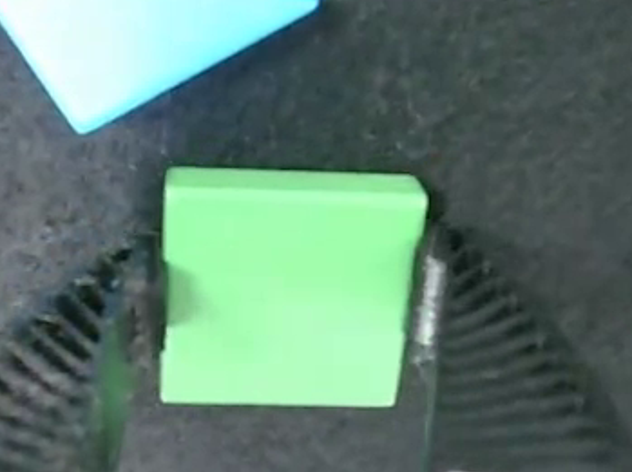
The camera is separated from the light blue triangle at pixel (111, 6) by 9 cm.
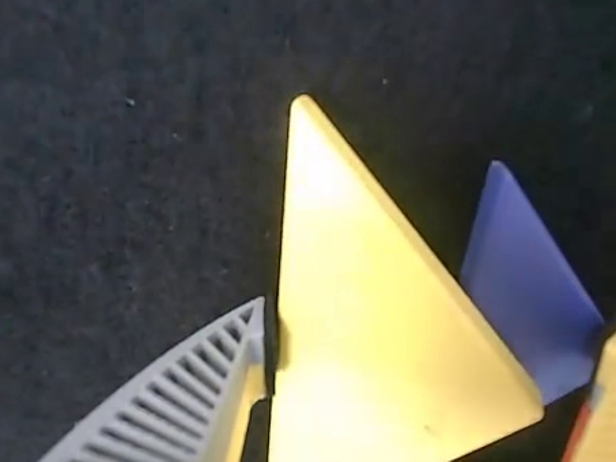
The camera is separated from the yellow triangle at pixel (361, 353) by 11 cm.
